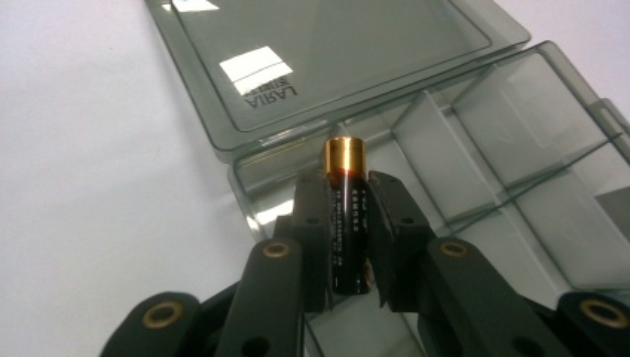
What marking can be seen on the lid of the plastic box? The lid has dark lettering on it, which appears upside down from this view.
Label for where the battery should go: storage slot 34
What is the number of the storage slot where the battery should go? Slot 34
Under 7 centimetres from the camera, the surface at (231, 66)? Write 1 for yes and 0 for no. 0
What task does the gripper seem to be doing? Placing or picking up a battery at a box
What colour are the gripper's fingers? The gripper's fingers are black.
